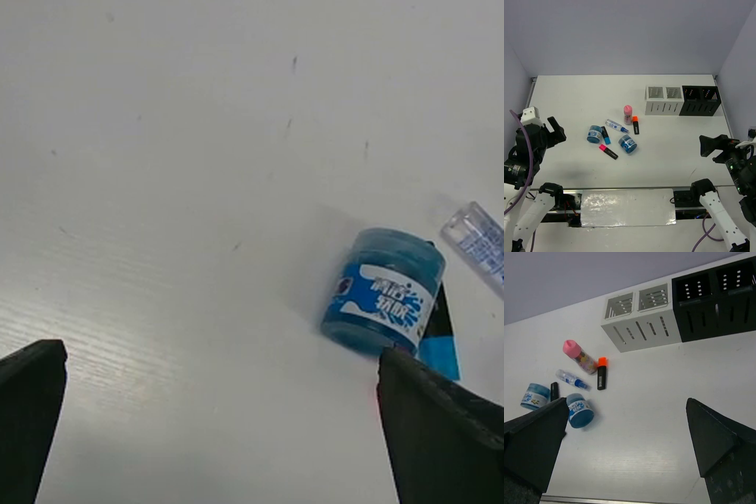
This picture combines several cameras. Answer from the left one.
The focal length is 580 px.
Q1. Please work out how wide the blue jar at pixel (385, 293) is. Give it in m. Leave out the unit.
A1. 0.062

